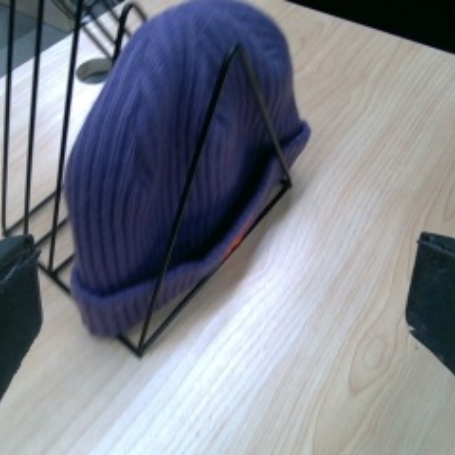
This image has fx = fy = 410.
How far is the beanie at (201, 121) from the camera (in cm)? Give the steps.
True size ~ 17.9 cm
Opposite edges: (72, 268), (281, 32)
Apparent size = sqrt((281 - 72)**2 + (268 - 32)**2) = 315 px
Depth = focal length * true size / apparent size = 410 * 17.9 / 315 = 23.3 cm
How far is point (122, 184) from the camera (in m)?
0.192
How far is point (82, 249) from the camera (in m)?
0.219
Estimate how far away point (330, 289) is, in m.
0.300
